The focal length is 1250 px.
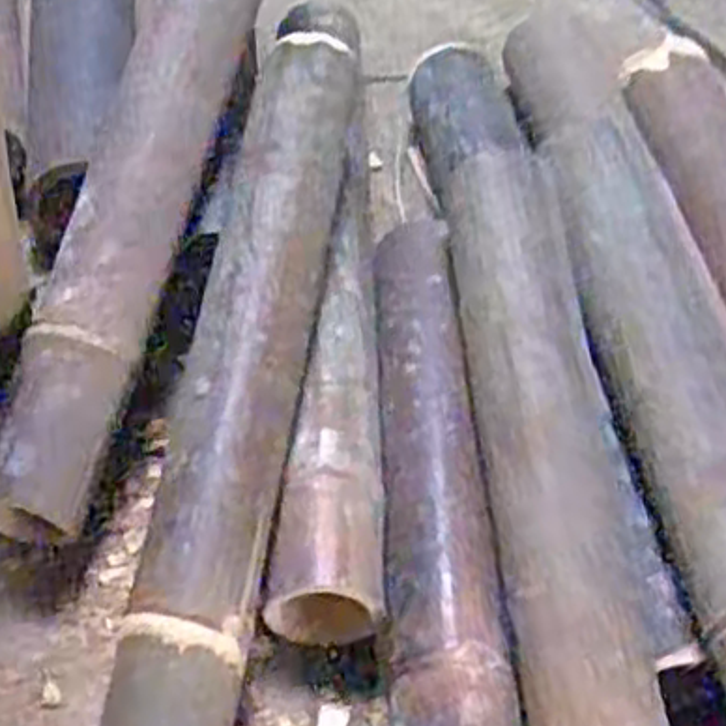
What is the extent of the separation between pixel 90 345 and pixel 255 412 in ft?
0.331

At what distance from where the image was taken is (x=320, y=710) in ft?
2.103

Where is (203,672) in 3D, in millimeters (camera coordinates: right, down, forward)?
(-77, 149, 587)

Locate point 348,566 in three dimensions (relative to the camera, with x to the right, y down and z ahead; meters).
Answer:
(-0.007, 0.106, 0.648)

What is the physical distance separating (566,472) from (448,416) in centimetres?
7.5

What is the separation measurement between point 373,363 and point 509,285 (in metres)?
0.091

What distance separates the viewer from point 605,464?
2.247 ft

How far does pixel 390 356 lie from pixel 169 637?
0.235 meters

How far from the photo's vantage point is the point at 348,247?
78.1 centimetres

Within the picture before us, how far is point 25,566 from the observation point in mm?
670

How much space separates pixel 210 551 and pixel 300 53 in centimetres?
32.2

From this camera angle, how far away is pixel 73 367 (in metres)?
0.675

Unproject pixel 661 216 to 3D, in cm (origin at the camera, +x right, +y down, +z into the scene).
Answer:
(18.3, -9.0, 80.3)

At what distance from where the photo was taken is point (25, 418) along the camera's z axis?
0.668 meters

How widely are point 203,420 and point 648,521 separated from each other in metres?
0.239

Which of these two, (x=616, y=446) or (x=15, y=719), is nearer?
(x=15, y=719)

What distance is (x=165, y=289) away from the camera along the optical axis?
27.51 inches

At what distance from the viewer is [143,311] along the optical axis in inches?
27.16

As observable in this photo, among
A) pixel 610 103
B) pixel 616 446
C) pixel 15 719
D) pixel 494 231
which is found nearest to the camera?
pixel 15 719

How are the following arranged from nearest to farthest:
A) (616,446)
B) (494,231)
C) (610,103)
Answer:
(616,446), (494,231), (610,103)

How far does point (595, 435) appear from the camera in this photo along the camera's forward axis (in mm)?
696

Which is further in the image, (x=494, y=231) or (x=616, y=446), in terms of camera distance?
(x=494, y=231)

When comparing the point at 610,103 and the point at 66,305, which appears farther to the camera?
the point at 610,103
